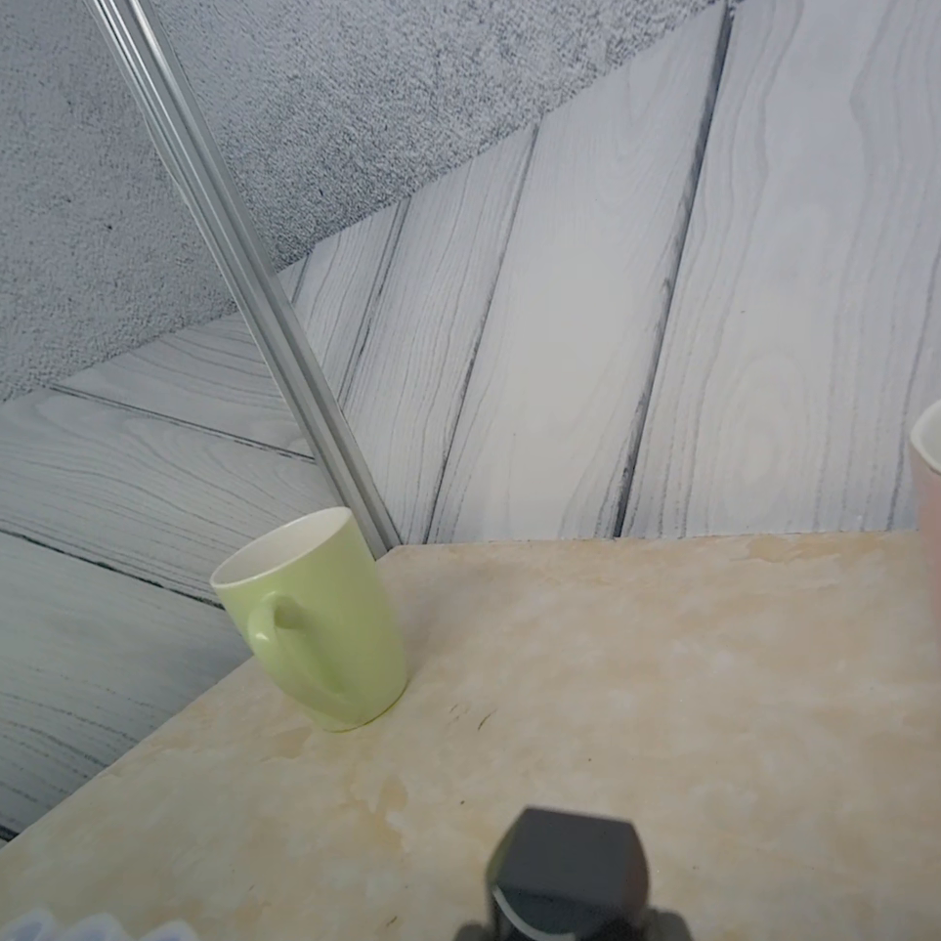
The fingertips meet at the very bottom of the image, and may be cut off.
Which gripper-frame move puts the fingers right at the sixth lipstick at column 567, row 876? Answer in centimetres.
0.1 centimeters to the right, 1.6 centimeters up and 0.4 centimeters back to get there.
